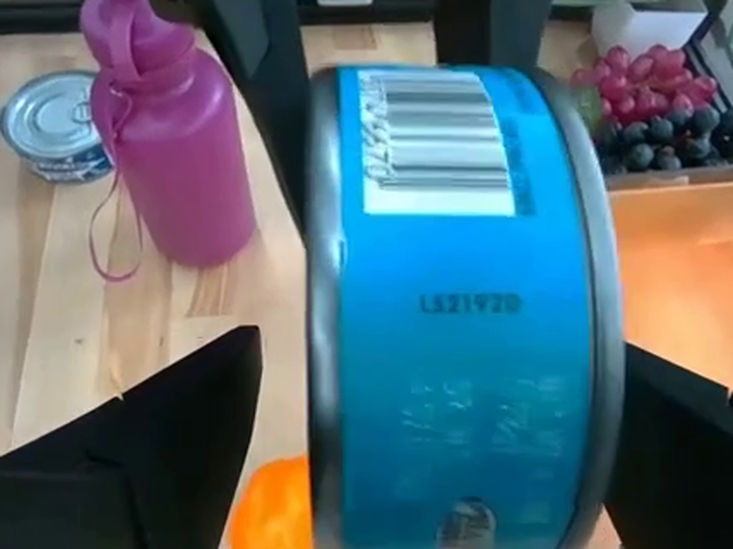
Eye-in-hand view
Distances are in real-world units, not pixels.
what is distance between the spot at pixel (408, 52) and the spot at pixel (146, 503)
The direct distance between the spot at pixel (408, 52) and the spot at pixel (146, 503) works out to 49.4 centimetres.
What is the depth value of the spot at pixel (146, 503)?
The z-distance from the camera to the spot at pixel (146, 503) is 6.3 centimetres.
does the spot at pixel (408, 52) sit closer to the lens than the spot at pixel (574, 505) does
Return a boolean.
false
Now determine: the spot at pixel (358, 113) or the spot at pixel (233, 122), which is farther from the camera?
As for the spot at pixel (358, 113) and the spot at pixel (233, 122), the farther away is the spot at pixel (233, 122).
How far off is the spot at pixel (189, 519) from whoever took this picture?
The estimated depth of the spot at pixel (189, 519) from the camera is 7.4 centimetres.
